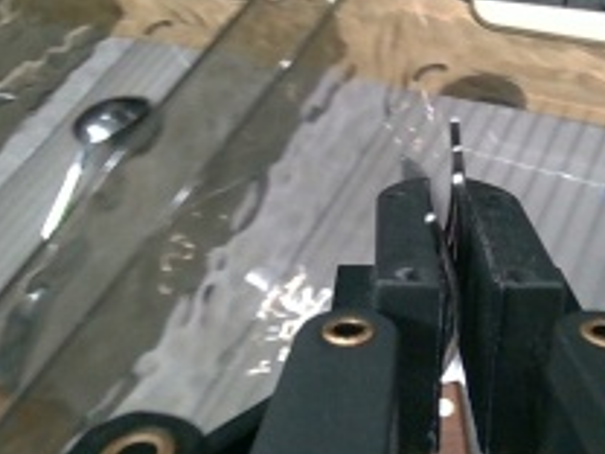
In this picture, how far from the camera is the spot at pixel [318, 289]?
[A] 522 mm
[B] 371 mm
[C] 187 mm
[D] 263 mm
D
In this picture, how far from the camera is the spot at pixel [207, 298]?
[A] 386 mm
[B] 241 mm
B
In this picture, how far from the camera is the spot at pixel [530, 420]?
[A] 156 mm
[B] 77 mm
B
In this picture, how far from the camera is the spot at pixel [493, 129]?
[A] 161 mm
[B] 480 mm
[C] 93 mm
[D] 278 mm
D
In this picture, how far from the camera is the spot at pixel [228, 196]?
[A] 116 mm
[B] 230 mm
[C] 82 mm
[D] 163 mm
B
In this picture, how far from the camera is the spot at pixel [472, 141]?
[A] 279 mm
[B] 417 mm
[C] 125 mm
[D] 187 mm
A
